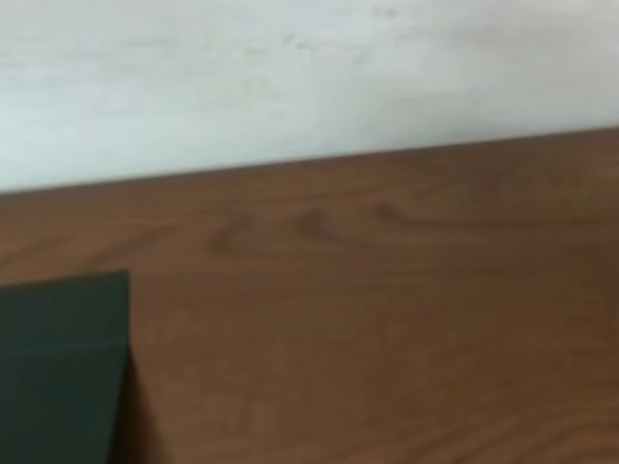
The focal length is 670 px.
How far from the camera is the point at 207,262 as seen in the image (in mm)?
660

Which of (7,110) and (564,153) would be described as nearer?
(7,110)

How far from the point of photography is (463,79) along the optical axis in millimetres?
675

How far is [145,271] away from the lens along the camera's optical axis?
65.7cm

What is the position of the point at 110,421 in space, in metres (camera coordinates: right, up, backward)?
(-0.163, -0.155, -0.533)

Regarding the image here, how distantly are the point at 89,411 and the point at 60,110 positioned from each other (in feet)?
0.977

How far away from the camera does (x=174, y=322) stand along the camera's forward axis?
626 mm

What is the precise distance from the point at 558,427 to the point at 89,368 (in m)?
0.410

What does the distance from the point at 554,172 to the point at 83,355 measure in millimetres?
503

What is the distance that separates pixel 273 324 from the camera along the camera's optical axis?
62.2 centimetres

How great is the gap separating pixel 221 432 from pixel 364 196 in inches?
10.95

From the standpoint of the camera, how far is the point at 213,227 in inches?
26.90

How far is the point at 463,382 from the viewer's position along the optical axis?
0.586 meters

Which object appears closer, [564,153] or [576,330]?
[576,330]

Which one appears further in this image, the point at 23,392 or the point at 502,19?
the point at 502,19

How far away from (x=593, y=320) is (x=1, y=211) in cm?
60.3

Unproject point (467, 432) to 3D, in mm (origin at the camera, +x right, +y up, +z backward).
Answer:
(133, -169, -562)

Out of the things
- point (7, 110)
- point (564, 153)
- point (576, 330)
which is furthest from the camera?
point (564, 153)

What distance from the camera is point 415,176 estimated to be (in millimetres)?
709

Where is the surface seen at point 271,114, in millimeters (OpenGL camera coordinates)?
(-40, 119, -687)

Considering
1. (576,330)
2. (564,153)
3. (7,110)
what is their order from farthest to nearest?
(564,153) → (7,110) → (576,330)

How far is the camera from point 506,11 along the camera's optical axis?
618 mm

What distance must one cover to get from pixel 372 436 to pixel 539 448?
0.451 feet
